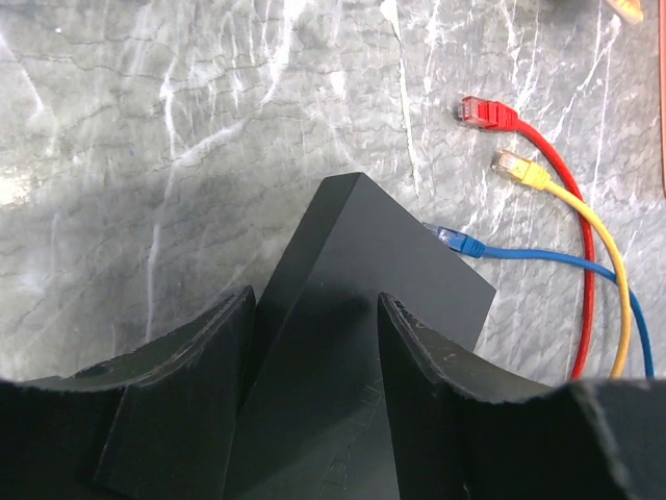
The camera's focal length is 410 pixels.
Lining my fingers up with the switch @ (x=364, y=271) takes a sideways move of 1.8 centimeters to the right.
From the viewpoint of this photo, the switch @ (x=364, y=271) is 15.4 centimeters away.
